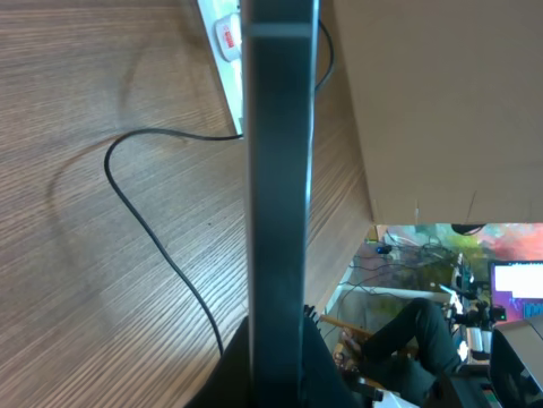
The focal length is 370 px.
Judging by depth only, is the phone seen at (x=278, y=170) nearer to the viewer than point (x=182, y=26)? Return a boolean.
true
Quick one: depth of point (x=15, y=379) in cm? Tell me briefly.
Looking through the camera, point (x=15, y=379) is about 27.8 centimetres away.
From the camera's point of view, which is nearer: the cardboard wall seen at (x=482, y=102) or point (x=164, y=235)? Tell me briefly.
Of the cardboard wall seen at (x=482, y=102) and point (x=164, y=235), nearest the camera position is point (x=164, y=235).
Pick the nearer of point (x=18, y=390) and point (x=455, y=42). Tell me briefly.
Of point (x=18, y=390) and point (x=455, y=42), nearest the camera position is point (x=18, y=390).
